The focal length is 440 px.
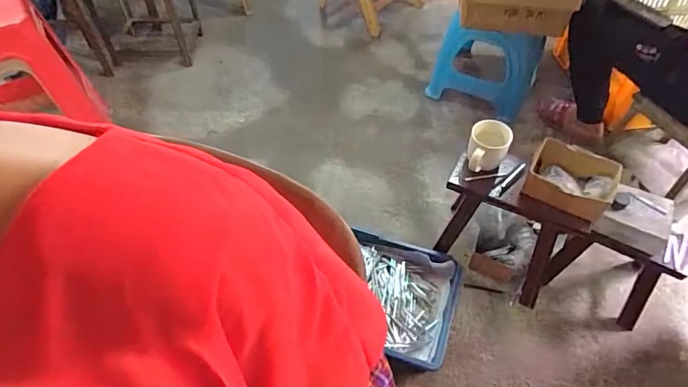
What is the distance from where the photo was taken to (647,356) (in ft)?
3.148

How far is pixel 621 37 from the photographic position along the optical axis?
1.158m

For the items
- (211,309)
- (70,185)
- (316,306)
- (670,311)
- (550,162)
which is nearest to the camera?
(70,185)

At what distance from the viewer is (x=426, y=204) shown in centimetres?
122.7

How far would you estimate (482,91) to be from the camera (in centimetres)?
140.9

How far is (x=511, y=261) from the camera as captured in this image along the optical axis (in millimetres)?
1052

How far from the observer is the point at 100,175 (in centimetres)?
14.8

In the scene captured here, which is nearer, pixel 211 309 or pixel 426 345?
pixel 211 309

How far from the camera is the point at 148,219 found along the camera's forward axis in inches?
5.99

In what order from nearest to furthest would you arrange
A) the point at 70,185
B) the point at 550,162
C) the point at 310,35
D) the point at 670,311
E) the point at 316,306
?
the point at 70,185, the point at 316,306, the point at 550,162, the point at 670,311, the point at 310,35

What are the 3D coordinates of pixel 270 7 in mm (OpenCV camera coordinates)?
(-314, -794, 1885)

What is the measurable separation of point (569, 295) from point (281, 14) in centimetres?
150.1

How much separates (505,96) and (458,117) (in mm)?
159

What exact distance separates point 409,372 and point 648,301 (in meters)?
0.586

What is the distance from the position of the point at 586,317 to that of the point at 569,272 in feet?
0.363

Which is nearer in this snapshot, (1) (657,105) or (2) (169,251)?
(2) (169,251)

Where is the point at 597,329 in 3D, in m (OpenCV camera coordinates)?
(0.572, 0.307, 0.998)

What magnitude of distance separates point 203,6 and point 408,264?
144.0 centimetres

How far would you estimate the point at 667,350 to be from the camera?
3.188 feet

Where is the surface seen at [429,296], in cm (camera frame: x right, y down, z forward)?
(20.2, 24.3, 104.0)

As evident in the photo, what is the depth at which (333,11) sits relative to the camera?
1.832 m

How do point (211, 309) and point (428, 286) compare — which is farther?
point (428, 286)

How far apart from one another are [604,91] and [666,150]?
0.830ft
